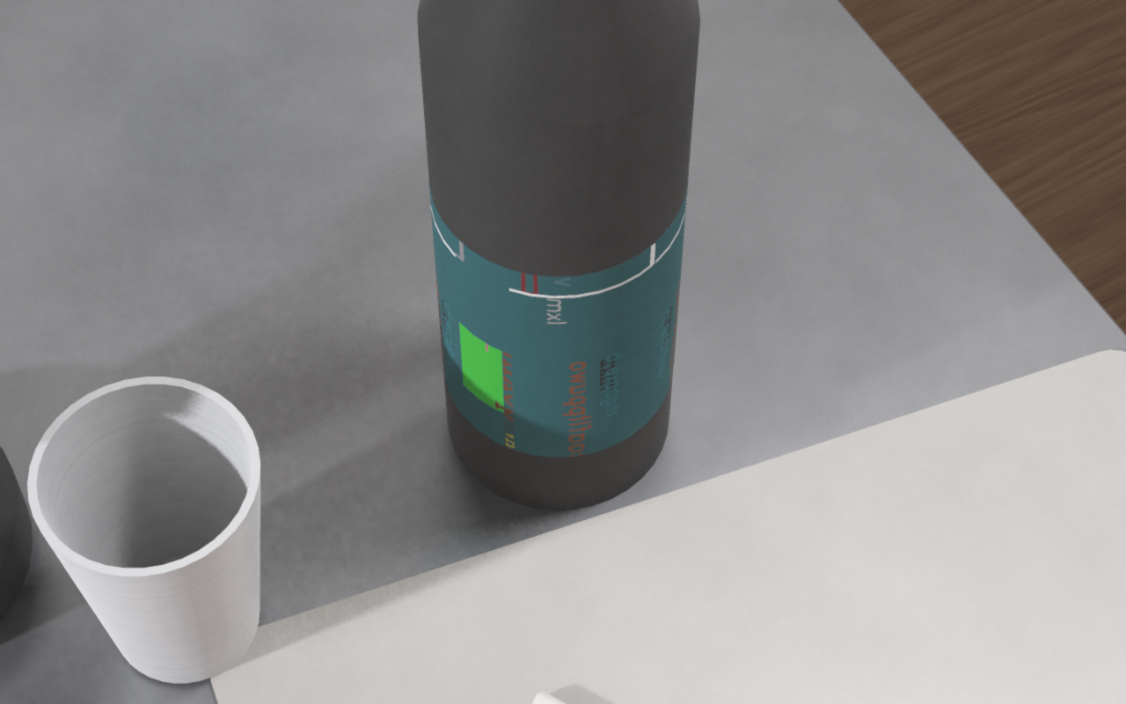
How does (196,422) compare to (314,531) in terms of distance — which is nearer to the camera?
(196,422)

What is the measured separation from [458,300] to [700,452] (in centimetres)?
14.9

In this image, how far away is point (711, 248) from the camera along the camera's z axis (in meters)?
0.945

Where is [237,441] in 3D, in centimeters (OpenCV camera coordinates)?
(-11.2, 3.1, 78.0)

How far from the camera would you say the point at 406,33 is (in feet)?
3.315

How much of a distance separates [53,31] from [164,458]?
0.922ft

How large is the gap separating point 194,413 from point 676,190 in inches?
7.31

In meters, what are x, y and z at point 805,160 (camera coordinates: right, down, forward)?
(0.103, -0.082, 0.971)

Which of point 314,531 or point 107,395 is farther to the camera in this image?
point 314,531

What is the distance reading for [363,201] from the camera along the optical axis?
95.8 centimetres

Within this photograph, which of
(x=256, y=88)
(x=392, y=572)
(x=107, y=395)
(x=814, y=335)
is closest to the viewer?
(x=107, y=395)

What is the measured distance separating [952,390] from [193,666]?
317mm

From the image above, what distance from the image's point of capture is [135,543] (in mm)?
840

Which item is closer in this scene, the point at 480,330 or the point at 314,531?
the point at 480,330

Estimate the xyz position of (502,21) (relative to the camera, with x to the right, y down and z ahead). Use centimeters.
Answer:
(-1.8, -9.7, 67.1)

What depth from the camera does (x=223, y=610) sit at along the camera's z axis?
2.595 feet

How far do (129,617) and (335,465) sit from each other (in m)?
0.135

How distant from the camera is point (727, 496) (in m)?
0.877

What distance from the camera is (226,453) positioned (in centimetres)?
79.6

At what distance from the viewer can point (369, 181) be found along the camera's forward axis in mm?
964

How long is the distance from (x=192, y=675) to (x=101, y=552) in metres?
0.056

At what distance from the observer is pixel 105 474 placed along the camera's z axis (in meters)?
0.805

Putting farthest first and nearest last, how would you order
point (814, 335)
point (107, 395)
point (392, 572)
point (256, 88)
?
point (256, 88) > point (814, 335) > point (392, 572) > point (107, 395)
